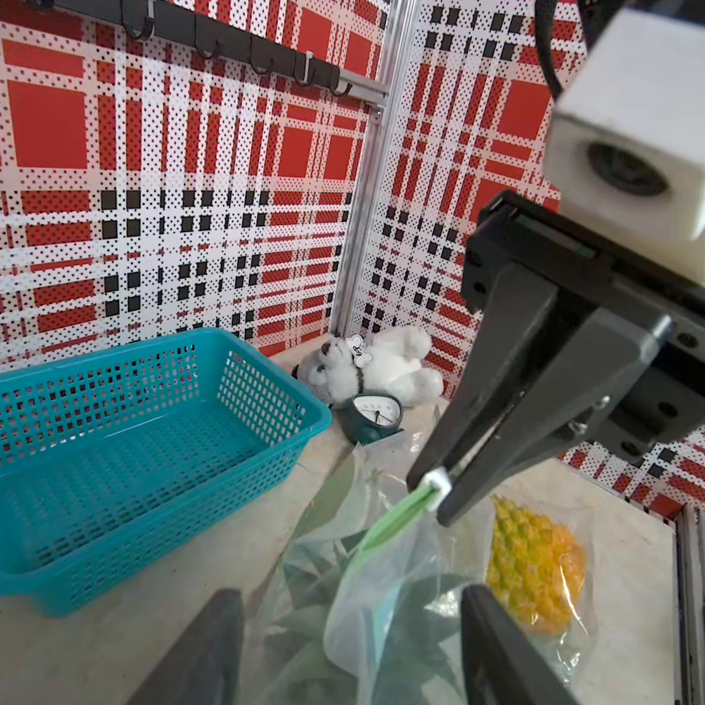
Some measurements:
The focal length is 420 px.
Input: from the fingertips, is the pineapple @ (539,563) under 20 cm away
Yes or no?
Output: No
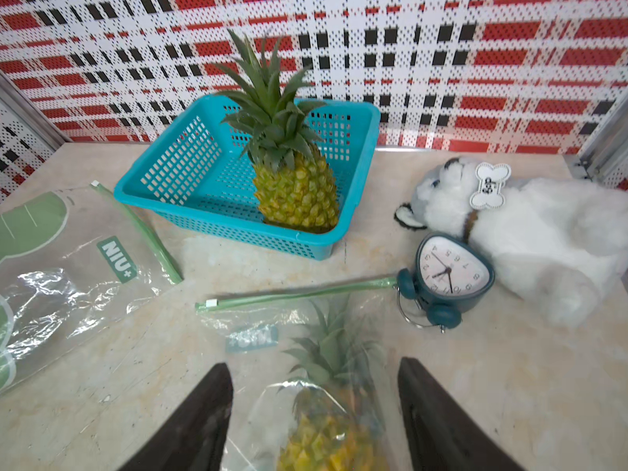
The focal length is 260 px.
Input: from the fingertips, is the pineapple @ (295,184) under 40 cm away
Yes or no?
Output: Yes
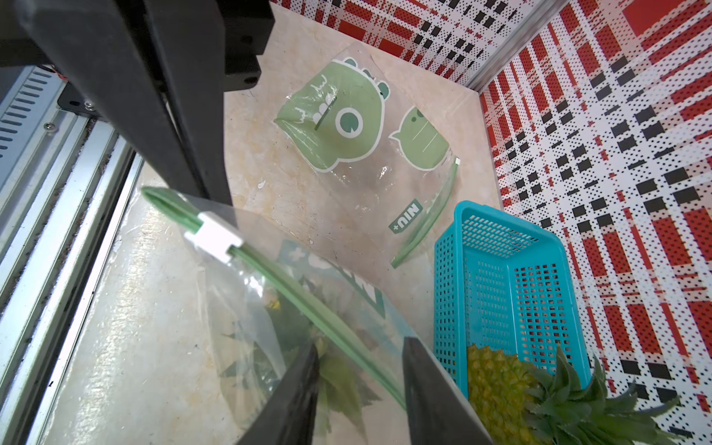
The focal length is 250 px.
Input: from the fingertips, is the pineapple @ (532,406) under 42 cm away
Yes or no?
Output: Yes
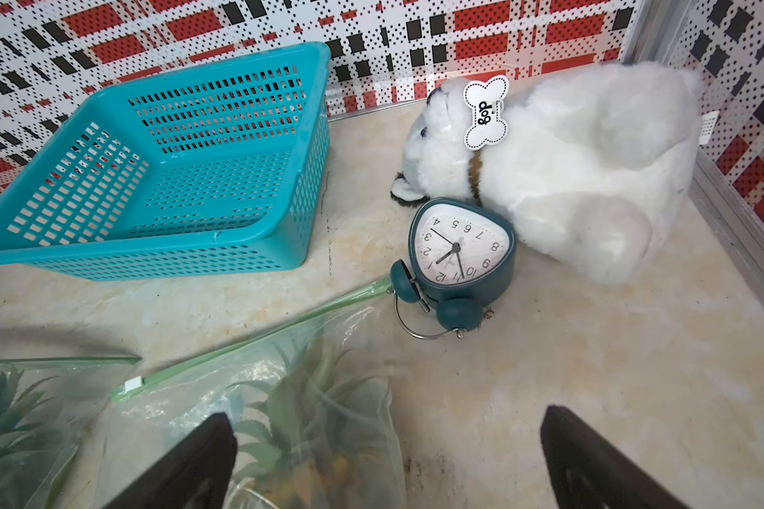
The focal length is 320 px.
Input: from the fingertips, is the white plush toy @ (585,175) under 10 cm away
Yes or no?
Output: No
